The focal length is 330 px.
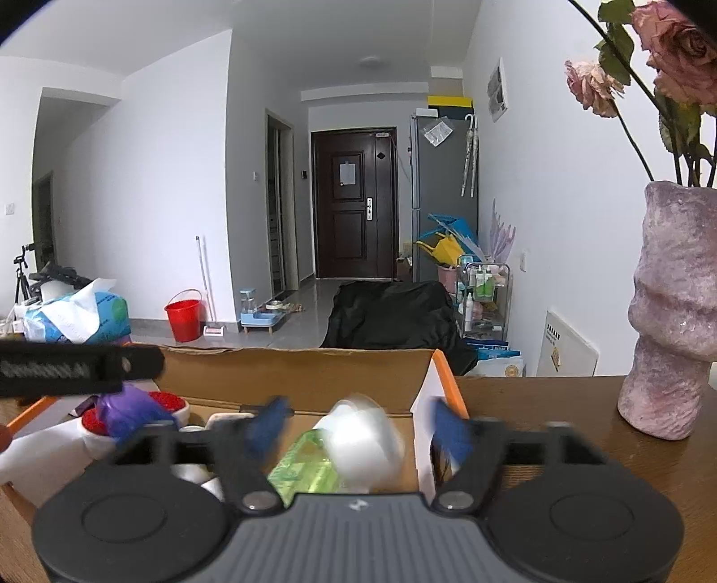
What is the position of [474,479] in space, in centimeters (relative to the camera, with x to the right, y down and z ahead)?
(2.5, 3.3, 6.3)

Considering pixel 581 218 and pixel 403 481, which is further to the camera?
pixel 581 218

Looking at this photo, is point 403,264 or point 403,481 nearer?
point 403,481

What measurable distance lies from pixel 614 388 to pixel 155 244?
10.512 feet

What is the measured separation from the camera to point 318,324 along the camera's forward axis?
2.886m

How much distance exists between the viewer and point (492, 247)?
6.909 feet

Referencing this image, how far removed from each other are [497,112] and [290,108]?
2860 mm

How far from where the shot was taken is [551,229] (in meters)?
1.123

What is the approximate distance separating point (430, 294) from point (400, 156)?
3.489m

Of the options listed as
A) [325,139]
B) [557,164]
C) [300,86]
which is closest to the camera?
[557,164]

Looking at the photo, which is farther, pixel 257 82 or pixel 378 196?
pixel 378 196

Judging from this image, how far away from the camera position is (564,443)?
7.4cm

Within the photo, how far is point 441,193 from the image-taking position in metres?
2.584

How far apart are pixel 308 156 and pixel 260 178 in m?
1.535

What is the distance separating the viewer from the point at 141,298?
2.733 meters

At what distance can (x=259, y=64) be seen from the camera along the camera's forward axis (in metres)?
2.478

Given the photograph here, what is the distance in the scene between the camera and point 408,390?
300 mm

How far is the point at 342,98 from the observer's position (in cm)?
378.7

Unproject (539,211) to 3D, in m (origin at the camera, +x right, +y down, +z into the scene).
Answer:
(0.778, -0.486, 1.242)

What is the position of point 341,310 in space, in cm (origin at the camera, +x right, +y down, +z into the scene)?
(-7.5, -5.5, 134.4)

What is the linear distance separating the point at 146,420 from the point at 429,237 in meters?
2.584

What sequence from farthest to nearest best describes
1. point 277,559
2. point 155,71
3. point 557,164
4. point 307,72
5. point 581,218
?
point 307,72 → point 155,71 → point 557,164 → point 581,218 → point 277,559

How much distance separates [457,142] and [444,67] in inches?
47.72
